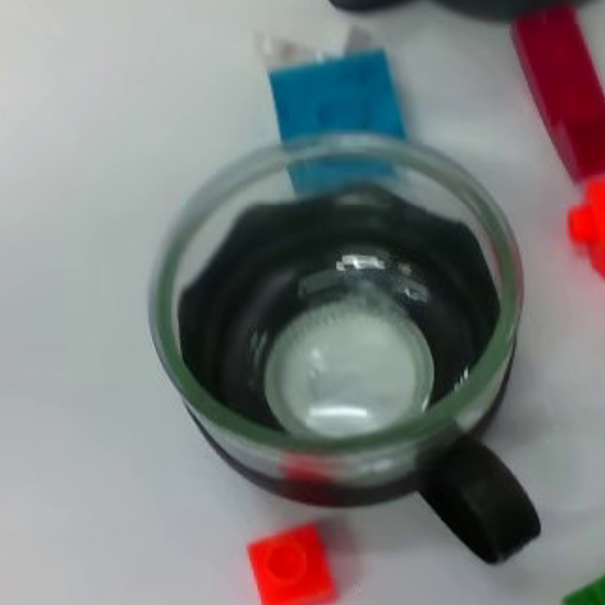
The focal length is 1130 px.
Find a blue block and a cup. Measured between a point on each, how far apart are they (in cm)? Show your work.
Blue block: pixel (337, 96), depth ≈ 30.7 cm
Cup: pixel (337, 284), depth ≈ 28.0 cm
Difference in the image plane ≈ 5.1 cm
Depth difference = 30.7 - 28.0 = 2.7 cm
Distance = √(difference in the image plane² + depth difference²) = √(5.1² + 2.7²) = 5.8 cm
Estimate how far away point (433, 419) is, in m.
0.229
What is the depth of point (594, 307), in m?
0.280
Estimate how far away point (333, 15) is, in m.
0.330
